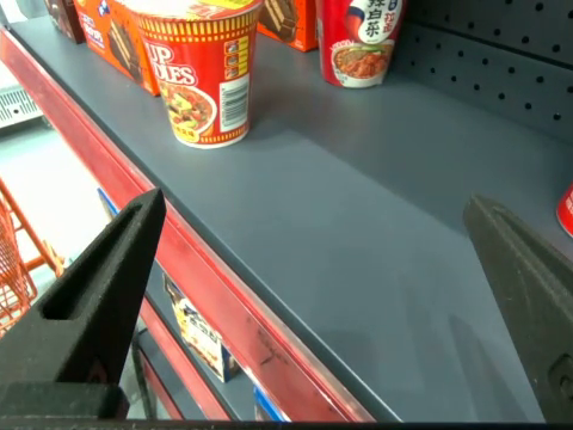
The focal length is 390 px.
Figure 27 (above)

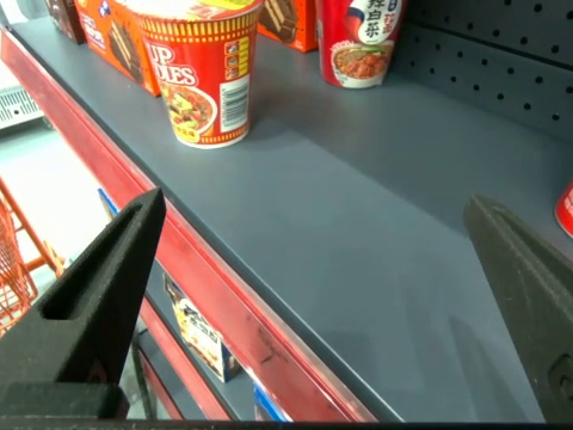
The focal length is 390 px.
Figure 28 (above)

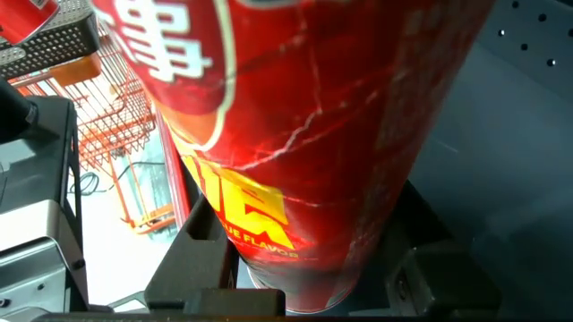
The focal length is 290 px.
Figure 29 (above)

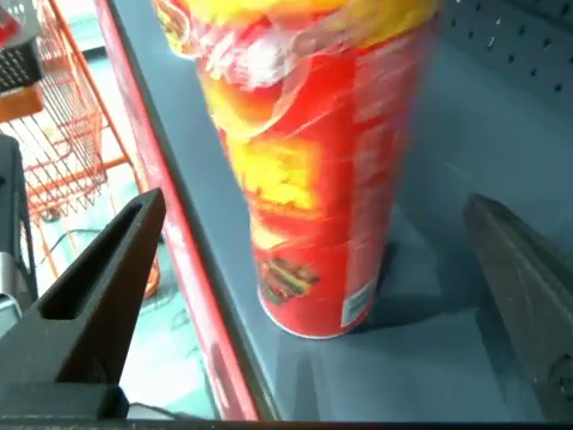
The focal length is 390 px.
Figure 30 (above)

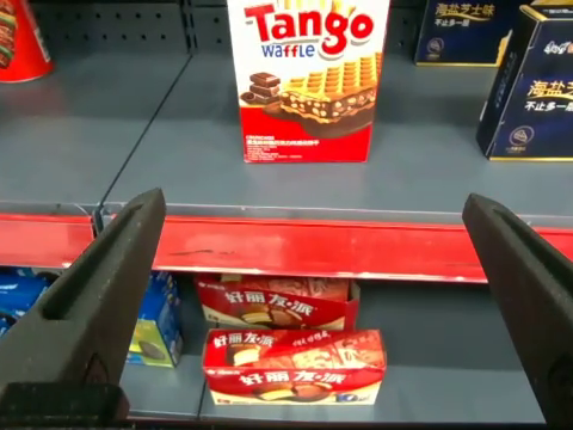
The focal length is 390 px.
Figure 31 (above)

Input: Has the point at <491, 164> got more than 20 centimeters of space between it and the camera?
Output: Yes.
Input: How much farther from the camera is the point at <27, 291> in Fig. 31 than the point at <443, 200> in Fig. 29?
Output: 34.4 centimeters.
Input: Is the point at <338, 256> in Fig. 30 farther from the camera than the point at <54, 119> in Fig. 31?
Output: No.
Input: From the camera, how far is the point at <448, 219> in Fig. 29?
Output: 19.7 centimeters.
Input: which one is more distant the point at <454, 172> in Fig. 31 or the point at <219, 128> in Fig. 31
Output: The point at <219, 128> in Fig. 31.
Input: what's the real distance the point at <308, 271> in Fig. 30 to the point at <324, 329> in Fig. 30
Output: 5.2 centimeters.
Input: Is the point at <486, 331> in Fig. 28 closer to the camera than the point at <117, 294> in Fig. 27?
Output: No.
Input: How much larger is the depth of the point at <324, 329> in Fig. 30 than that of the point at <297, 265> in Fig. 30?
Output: 3.8 centimeters.
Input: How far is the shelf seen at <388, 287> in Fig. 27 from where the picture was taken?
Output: 21.7 centimeters.
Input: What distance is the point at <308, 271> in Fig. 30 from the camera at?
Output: 17.0 centimeters.
